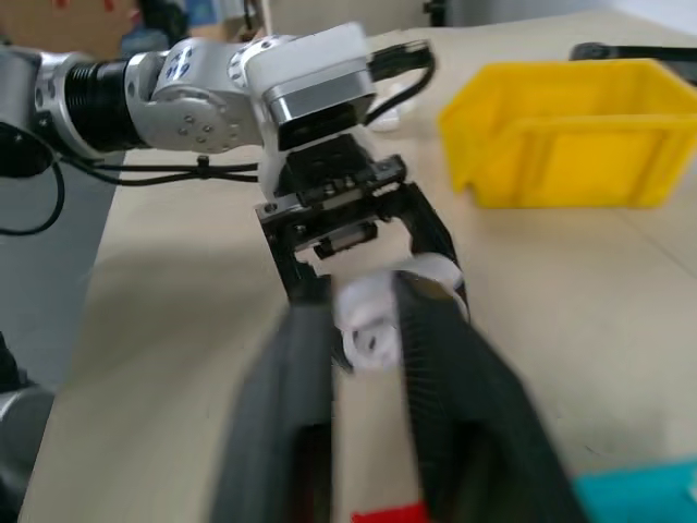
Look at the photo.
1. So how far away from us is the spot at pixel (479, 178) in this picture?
The spot at pixel (479, 178) sits 0.326 metres from the camera.
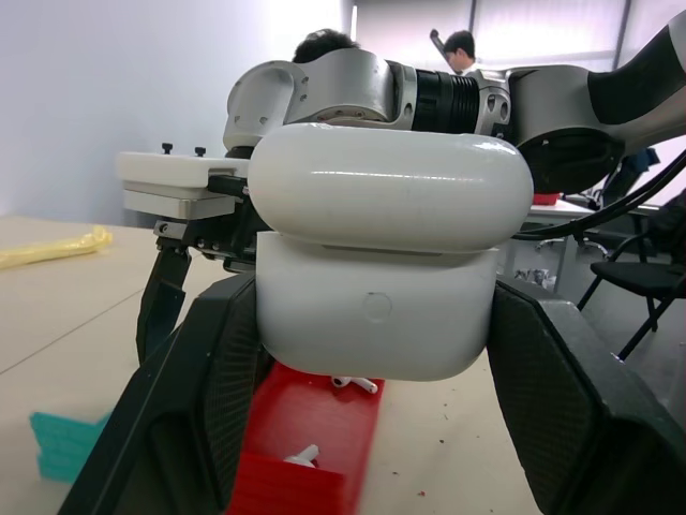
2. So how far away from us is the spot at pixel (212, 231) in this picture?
The spot at pixel (212, 231) sits 0.212 metres from the camera.
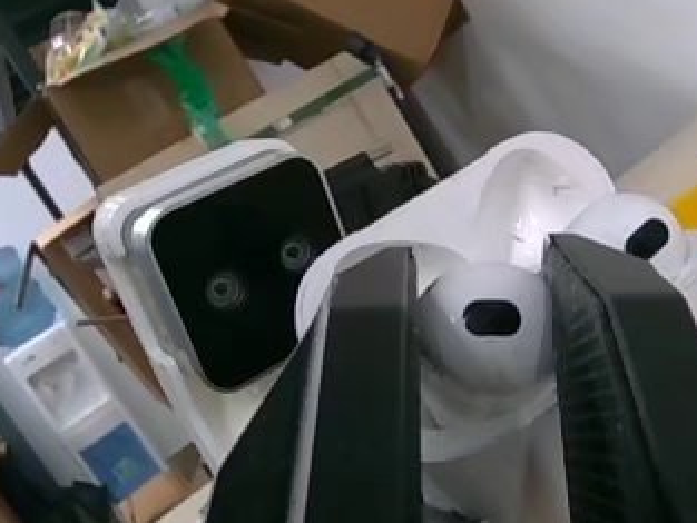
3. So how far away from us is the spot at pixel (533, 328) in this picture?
The spot at pixel (533, 328) sits 0.092 metres from the camera.
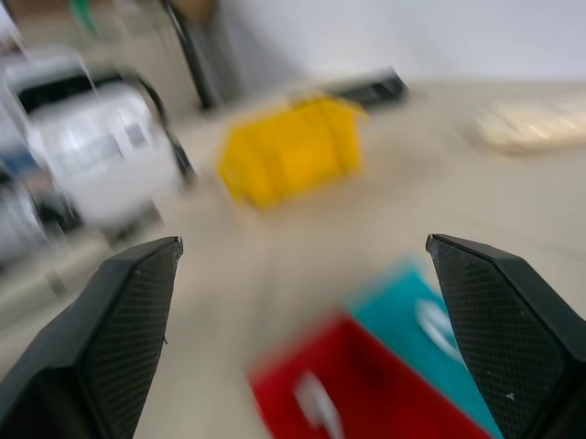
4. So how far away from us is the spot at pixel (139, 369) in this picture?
The spot at pixel (139, 369) sits 0.072 metres from the camera.
